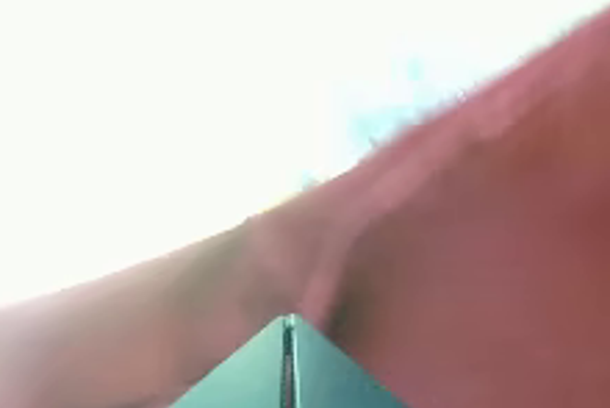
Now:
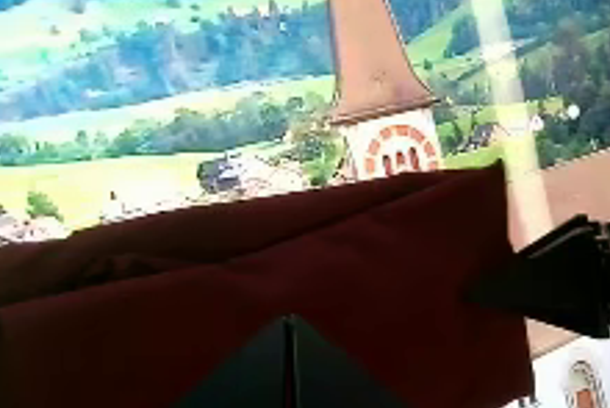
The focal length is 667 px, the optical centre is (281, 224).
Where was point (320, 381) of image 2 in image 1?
on the gripper
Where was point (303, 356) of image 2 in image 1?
on the gripper
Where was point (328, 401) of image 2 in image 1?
on the gripper
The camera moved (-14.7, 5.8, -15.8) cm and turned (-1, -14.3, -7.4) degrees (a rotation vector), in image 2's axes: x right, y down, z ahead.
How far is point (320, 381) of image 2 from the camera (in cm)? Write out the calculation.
Match in image 1: it moves with the camera, so can't triangulate
Depth by eye: about 13.2 cm
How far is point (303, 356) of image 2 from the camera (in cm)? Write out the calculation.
Match in image 1: it moves with the camera, so can't triangulate
Depth by eye: about 14.3 cm
